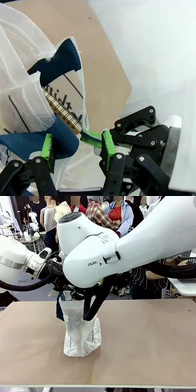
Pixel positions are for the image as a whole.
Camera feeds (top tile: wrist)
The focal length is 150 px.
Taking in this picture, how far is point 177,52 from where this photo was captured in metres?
1.06

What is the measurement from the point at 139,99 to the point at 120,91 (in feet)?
3.04

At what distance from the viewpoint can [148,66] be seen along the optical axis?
127.1 centimetres

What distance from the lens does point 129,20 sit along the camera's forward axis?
106.3cm

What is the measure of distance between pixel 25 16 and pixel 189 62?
122.9 cm

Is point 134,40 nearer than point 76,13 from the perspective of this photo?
No

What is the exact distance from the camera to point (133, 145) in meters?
0.17

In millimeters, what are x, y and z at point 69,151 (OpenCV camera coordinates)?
(-26, 51, 132)

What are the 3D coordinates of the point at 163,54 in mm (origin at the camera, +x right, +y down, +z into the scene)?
(559, -364, 1129)

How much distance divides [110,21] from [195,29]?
2.343 feet

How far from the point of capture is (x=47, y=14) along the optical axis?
0.43m

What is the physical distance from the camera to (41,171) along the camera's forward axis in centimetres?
8.2

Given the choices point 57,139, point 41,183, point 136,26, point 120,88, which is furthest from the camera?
point 136,26

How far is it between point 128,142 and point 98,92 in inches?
16.28

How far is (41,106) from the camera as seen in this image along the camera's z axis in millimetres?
133

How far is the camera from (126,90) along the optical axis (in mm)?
775

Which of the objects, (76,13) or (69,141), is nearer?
(69,141)
